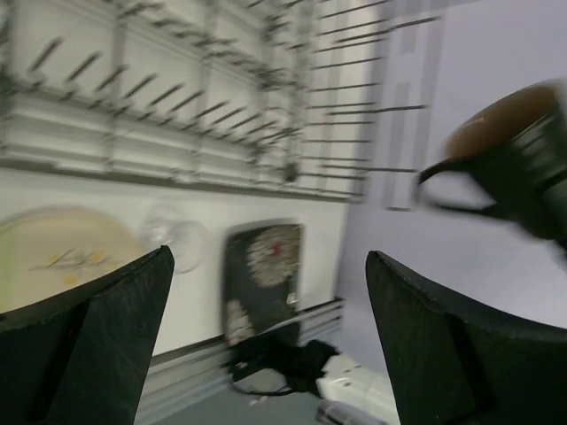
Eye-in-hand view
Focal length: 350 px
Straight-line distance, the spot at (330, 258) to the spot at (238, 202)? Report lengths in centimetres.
34.4 centimetres
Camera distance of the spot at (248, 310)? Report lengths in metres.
0.609 metres
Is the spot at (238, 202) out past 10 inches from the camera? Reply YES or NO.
YES
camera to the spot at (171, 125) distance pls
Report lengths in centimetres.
44.3 centimetres
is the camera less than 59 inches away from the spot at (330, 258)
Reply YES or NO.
YES
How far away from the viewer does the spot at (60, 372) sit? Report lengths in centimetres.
7.5 centimetres
